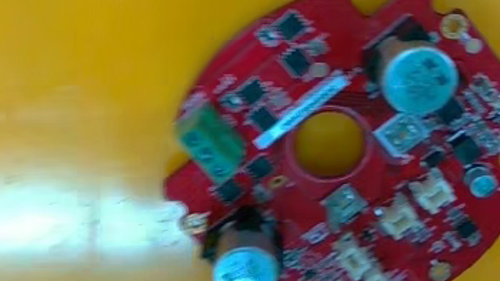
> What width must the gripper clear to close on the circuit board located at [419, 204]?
0.073 metres wide.
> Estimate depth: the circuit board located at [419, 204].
It's roughly 0.152 metres from the lens.
